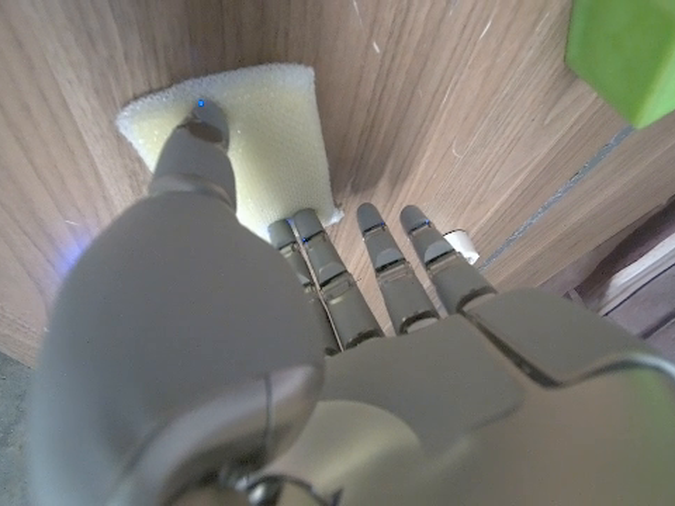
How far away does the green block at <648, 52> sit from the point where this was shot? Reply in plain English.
From the lens, the green block at <648, 52> is about 123 mm away.

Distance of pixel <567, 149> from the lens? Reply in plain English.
The estimated depth of pixel <567, 149> from the camera is 246 mm.

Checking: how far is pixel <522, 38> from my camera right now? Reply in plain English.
The camera is separated from pixel <522, 38> by 153 mm.

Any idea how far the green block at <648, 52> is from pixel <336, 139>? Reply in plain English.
The estimated distance from pixel <336, 139> to the green block at <648, 52> is 131 mm.

